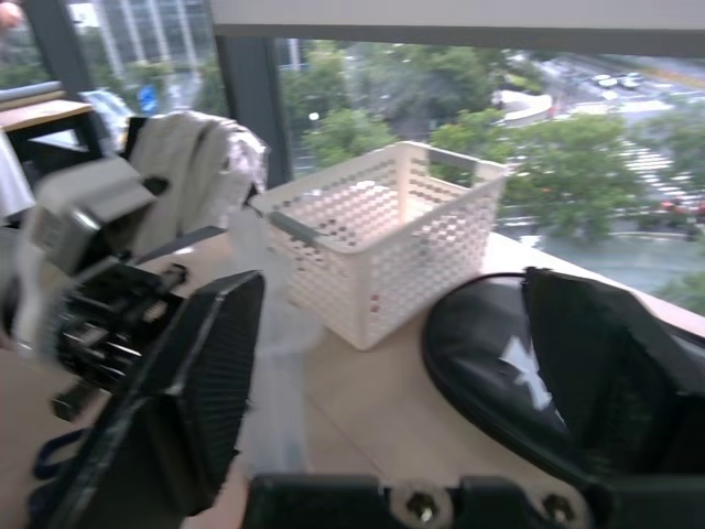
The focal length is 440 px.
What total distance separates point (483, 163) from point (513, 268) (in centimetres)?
12.9

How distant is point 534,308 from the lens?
9.4 centimetres

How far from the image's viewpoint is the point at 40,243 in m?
0.216

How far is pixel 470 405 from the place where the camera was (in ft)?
1.187

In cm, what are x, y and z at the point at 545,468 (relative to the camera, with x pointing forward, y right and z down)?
(31.8, 14.6, 15.1)

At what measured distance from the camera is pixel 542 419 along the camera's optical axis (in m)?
0.330

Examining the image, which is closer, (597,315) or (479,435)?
(597,315)

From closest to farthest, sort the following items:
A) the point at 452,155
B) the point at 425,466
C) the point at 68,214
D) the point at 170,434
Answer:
the point at 170,434 < the point at 68,214 < the point at 425,466 < the point at 452,155

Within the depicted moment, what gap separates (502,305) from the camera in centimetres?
42.9

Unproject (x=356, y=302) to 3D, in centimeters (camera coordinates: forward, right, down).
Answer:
(40.6, 0.8, 3.5)

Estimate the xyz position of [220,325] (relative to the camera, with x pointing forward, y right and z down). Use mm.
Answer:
(76, -22, 11)

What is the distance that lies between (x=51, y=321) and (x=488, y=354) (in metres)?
0.326

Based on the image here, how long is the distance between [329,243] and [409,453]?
7.31 inches

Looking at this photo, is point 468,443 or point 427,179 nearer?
point 468,443

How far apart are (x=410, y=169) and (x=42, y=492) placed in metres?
0.492

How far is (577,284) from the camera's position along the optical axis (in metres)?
0.081

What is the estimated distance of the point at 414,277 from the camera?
43.8cm

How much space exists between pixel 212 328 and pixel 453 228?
15.77 inches

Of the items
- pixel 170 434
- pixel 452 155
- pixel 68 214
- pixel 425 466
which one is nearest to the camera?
pixel 170 434

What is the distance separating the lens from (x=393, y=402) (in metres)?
0.385

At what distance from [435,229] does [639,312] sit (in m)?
0.365

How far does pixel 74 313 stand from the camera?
0.722 ft

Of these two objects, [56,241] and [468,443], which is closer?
[56,241]
